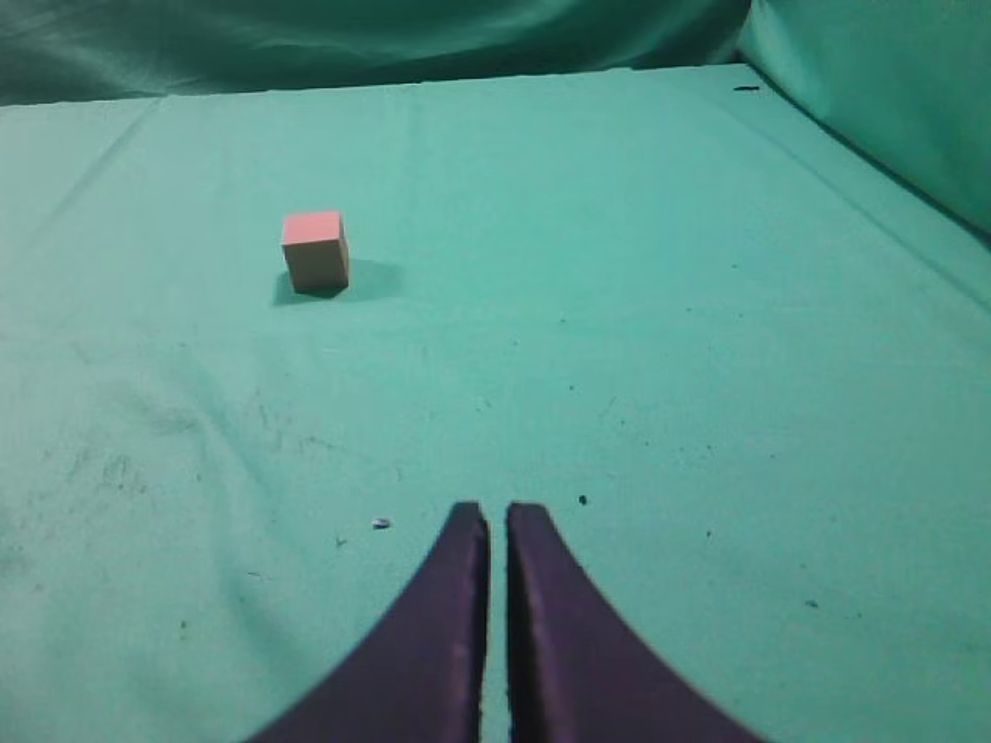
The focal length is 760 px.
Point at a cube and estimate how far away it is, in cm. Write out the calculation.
Position in the image: (315, 243)
Endpoints: (311, 213), (320, 289)
Span in the image = sqrt((320 - 311)**2 + (289 - 213)**2) = 77 px
True span ~ 4.2 cm
Depth = focal length * true span / span in the image = 760 * 4.2 / 77 = 41.5 cm
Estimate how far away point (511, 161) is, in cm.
53.0
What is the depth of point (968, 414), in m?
0.316
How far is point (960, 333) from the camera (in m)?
0.356
